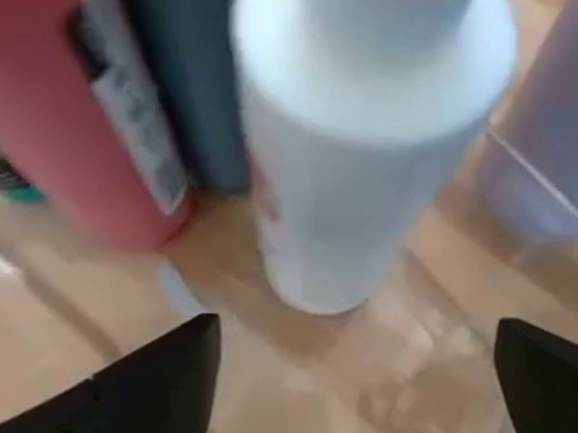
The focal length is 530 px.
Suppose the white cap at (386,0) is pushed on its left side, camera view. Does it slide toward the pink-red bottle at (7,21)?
no
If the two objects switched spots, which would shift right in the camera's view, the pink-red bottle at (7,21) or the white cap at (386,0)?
the pink-red bottle
